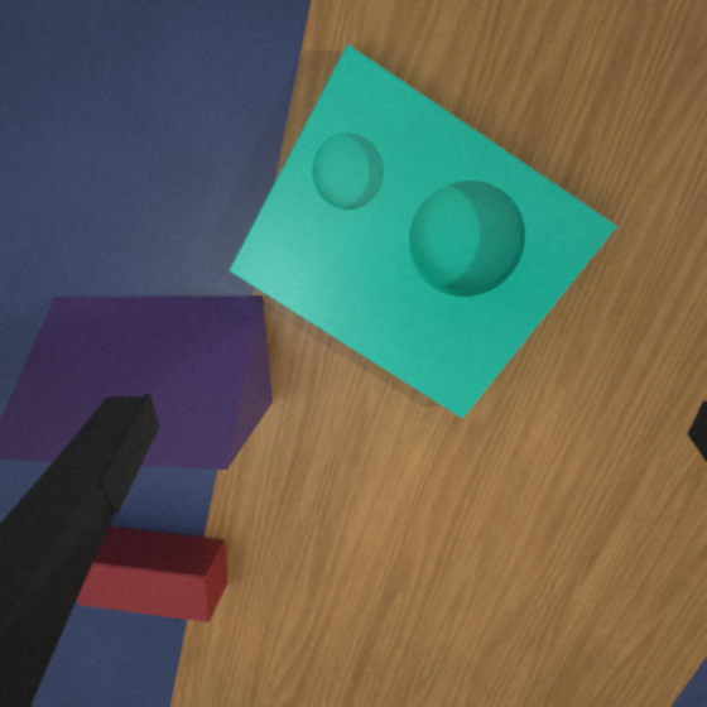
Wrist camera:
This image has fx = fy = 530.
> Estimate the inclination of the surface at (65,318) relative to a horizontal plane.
49°
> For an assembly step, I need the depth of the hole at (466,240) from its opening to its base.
10 mm
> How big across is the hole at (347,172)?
24 mm
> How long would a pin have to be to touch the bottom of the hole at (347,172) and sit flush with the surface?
4 mm
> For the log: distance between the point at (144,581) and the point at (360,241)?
175 mm
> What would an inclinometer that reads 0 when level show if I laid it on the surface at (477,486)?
0°
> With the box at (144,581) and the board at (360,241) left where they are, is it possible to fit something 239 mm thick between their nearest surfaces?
no
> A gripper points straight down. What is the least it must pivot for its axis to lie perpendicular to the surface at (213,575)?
90°
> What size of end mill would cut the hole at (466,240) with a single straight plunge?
39 mm
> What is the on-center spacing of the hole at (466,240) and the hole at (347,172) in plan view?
46 mm
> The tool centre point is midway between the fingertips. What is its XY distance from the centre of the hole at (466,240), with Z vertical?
26 mm
